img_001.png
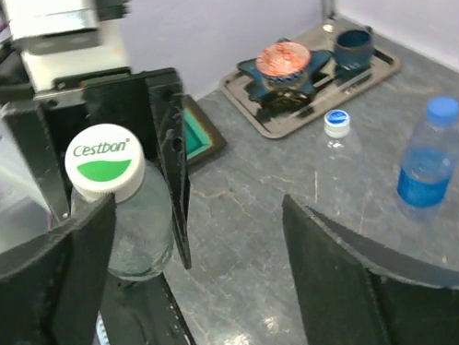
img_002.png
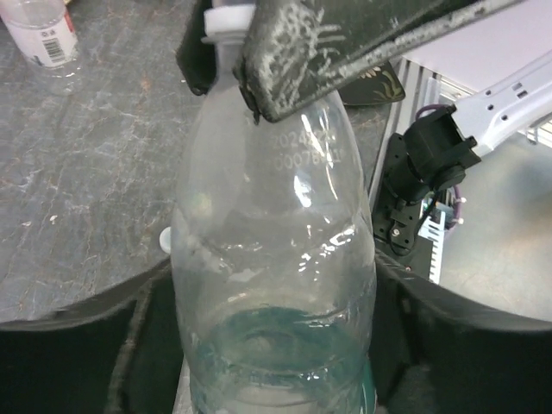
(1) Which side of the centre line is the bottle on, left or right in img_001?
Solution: Right.
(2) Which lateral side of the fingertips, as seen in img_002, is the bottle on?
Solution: Left.
